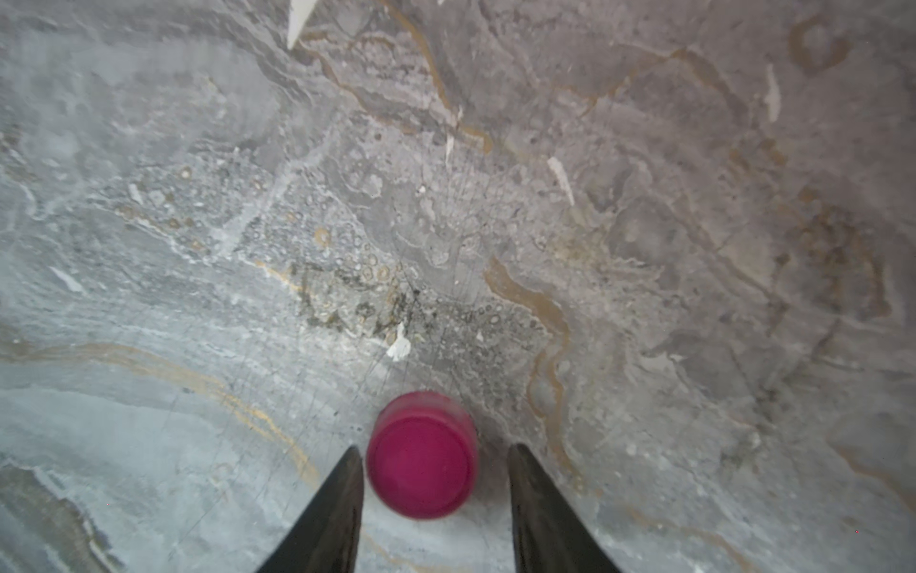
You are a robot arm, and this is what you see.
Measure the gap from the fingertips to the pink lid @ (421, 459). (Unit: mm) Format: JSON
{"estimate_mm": 16}

